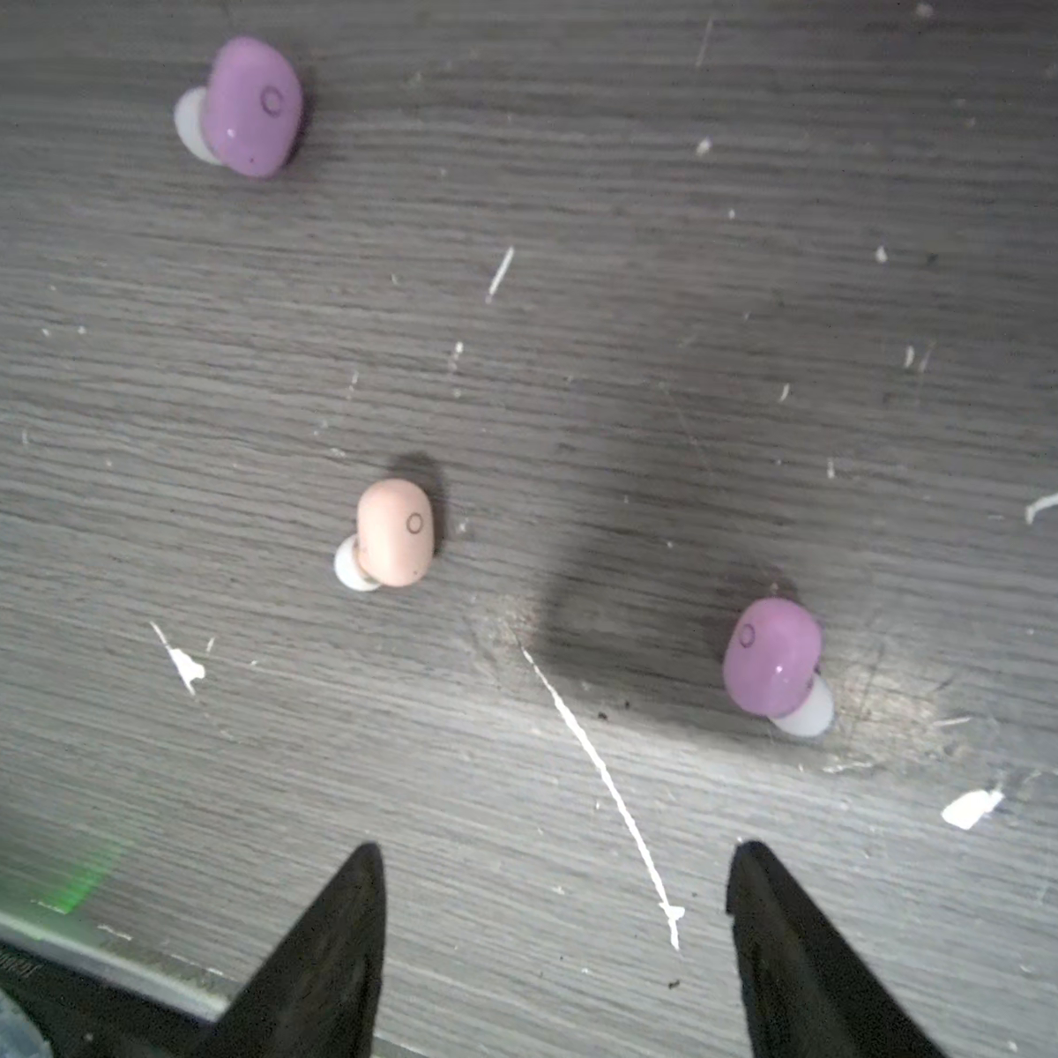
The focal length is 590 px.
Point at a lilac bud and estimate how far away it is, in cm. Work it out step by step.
Position in the image: (253, 107)
Edge pixels: (207, 161), (288, 63)
Size in pixels = √((288 - 207)² + (161 - 63)²) = 127 px
Actual size ≈ 2.3 cm
Distance = focal length · actual size / size in pixels = 590 · 2.3 / 127 = 10.7 cm
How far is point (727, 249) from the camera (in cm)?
10.8
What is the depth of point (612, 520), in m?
0.124
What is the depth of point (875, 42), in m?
0.097
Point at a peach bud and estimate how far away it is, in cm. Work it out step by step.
Position in the image: (396, 532)
Edge pixels: (357, 525), (432, 557)
Size in pixels = √((432 - 357)² + (557 - 525)²) = 82 px
Actual size ≈ 1.6 cm
Distance = focal length · actual size / size in pixels = 590 · 1.6 / 82 = 11.5 cm
